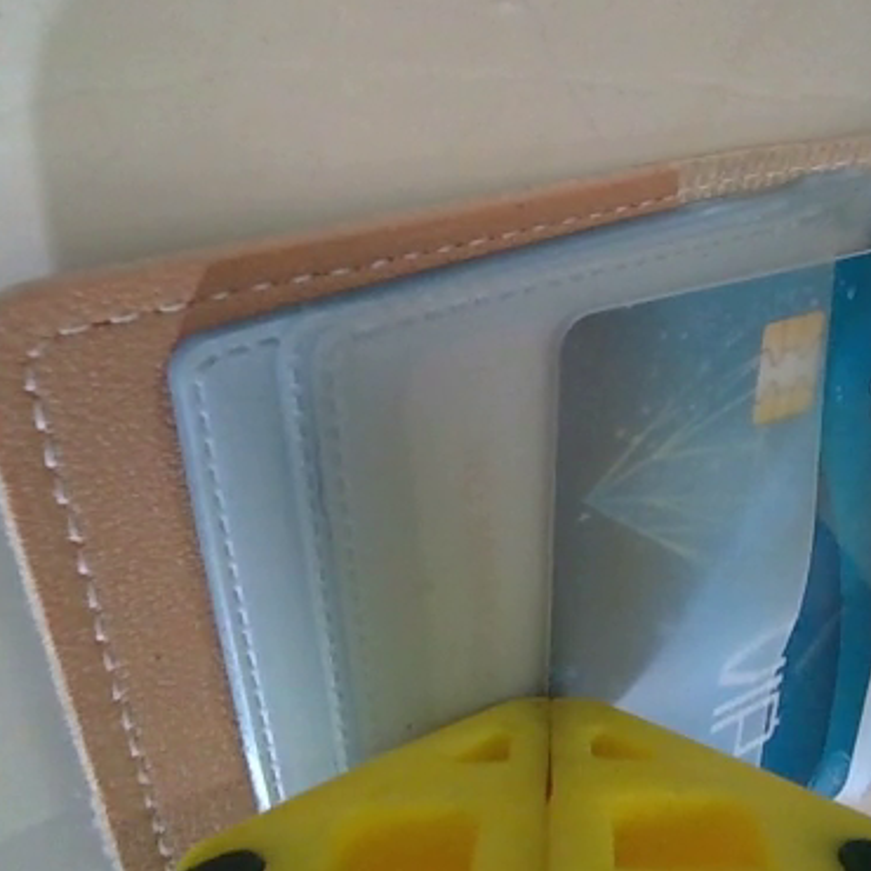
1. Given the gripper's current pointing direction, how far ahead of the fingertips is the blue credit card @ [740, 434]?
1.2 cm.
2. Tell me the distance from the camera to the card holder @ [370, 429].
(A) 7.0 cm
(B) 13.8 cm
A
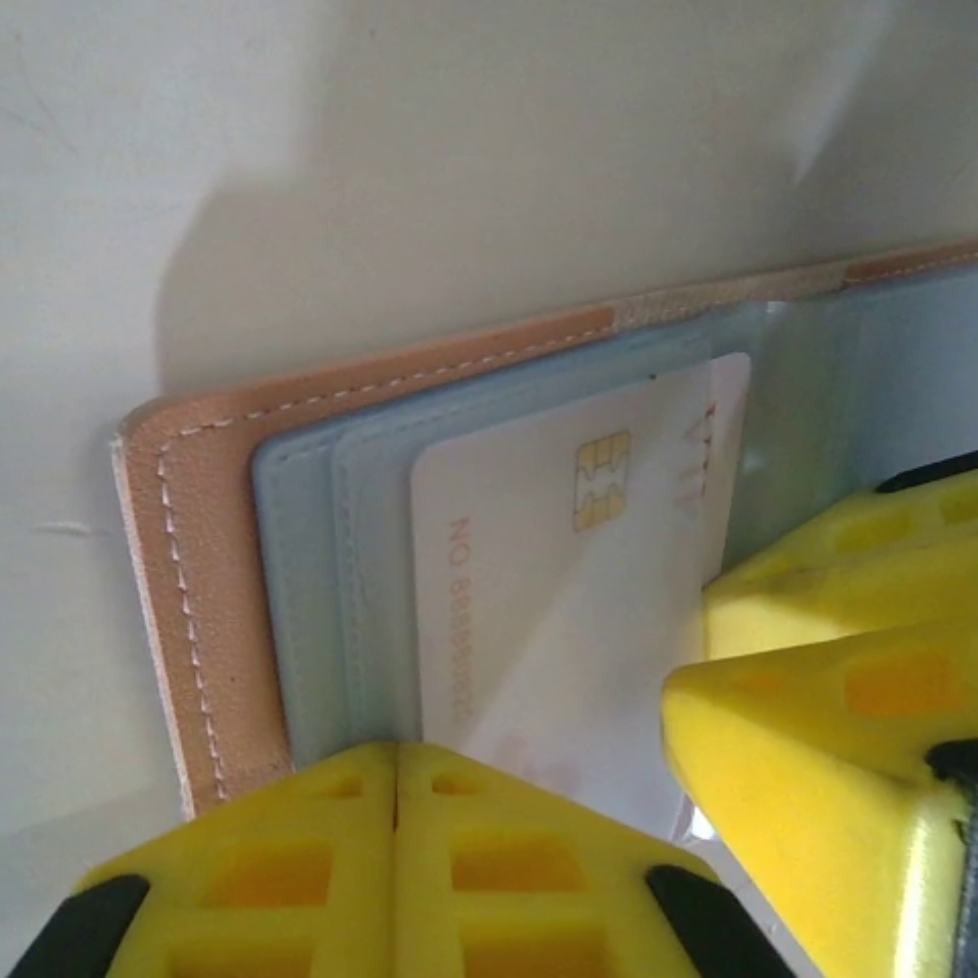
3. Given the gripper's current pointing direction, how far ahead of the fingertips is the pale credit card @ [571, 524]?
1.6 cm.
